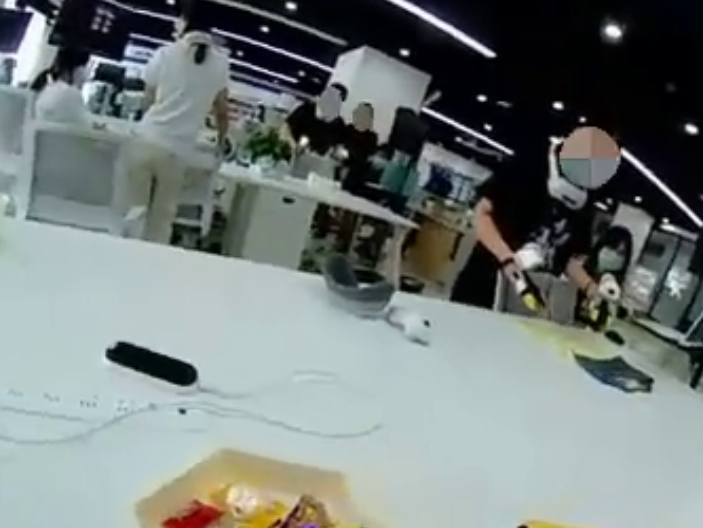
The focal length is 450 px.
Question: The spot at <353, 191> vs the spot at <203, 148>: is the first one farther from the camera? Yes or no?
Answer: yes

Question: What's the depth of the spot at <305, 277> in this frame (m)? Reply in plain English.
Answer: From the look of it, the spot at <305, 277> is 1.05 m from the camera.

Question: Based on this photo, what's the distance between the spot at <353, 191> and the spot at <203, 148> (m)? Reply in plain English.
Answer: The spot at <203, 148> lies at a distance from the spot at <353, 191> of about 2.08 m.

